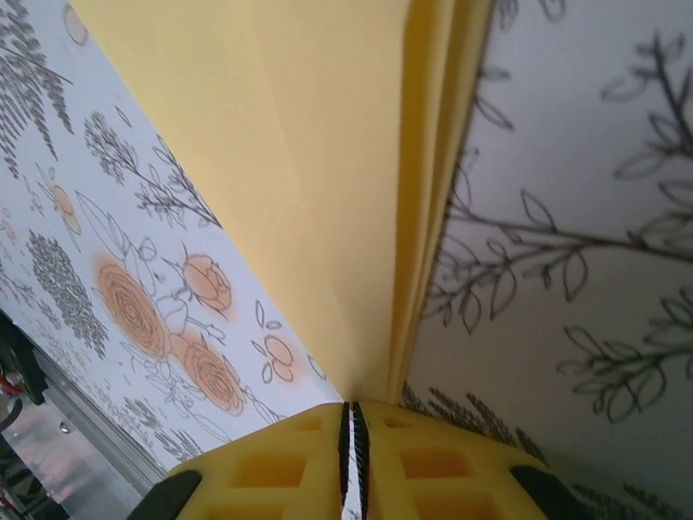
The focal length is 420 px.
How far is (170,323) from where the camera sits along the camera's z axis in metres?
0.133

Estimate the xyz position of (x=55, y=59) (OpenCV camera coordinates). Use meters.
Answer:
(-0.074, -0.051, 0.105)

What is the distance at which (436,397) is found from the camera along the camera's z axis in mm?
78

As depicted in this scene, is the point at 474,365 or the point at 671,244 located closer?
the point at 671,244

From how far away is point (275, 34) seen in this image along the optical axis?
0.212 feet

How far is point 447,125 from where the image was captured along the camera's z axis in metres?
0.055

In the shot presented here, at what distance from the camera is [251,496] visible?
0.058 m

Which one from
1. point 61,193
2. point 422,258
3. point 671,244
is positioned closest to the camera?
point 671,244

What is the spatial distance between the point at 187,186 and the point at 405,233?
5.6 cm

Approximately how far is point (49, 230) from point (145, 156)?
0.093 metres

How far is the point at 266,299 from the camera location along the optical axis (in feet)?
0.317

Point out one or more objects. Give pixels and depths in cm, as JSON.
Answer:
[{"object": "paper", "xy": [326, 163], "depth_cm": 7.0}]

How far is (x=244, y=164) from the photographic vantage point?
8.1 cm

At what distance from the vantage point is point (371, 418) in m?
0.080

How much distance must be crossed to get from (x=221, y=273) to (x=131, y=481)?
252 millimetres

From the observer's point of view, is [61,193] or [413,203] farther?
[61,193]

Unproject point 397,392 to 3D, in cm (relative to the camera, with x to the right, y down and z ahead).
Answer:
(1.0, 2.6, 8.4)

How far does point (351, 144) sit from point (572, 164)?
0.031m
